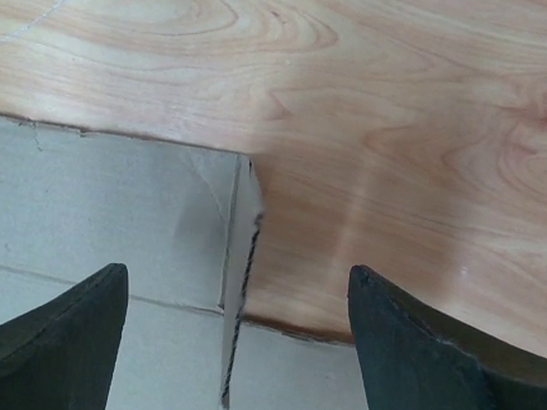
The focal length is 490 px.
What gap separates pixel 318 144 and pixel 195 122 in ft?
0.137

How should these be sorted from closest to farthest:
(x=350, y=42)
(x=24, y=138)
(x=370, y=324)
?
1. (x=370, y=324)
2. (x=350, y=42)
3. (x=24, y=138)

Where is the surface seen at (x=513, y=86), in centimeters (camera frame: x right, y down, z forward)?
(7.1, -3.5, 15.0)

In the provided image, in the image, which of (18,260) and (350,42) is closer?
(350,42)

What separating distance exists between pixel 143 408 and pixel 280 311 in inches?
2.90

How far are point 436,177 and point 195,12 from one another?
0.093 meters

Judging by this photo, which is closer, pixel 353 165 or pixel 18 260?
pixel 353 165

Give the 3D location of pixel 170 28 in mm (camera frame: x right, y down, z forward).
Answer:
(-34, -57, 159)

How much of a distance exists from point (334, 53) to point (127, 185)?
84mm

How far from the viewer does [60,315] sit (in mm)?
99

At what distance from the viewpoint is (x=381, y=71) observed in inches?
6.05

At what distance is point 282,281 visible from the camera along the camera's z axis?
6.90 inches

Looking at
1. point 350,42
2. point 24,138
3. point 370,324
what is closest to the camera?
point 370,324

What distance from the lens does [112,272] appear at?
133mm

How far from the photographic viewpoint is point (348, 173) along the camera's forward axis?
163 millimetres

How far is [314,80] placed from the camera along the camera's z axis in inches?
6.18

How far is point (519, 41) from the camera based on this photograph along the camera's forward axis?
0.481 ft

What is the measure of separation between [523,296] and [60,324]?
0.469ft

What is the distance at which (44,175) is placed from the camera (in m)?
0.177

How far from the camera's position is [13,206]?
18.3 centimetres

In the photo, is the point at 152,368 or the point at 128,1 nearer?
the point at 128,1

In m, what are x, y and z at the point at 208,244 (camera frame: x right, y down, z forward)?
(-0.023, 0.014, 0.176)

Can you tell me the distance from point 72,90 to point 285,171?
80mm
